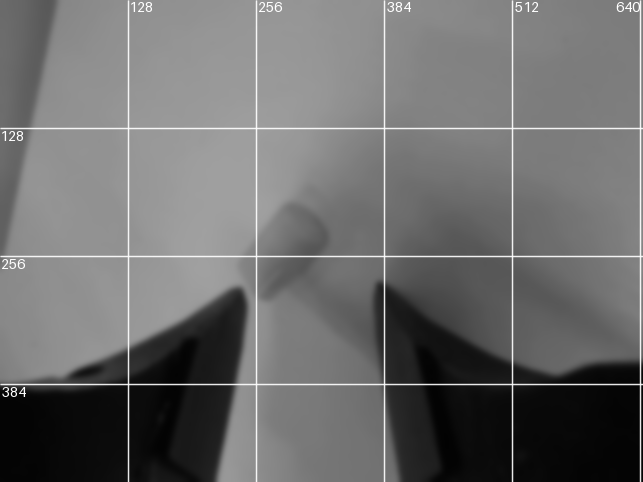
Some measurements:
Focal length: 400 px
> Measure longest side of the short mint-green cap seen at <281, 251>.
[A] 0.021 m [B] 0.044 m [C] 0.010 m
B
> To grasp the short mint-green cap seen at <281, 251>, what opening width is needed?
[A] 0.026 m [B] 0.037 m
A
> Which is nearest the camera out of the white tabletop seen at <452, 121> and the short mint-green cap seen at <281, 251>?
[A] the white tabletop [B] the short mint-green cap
A
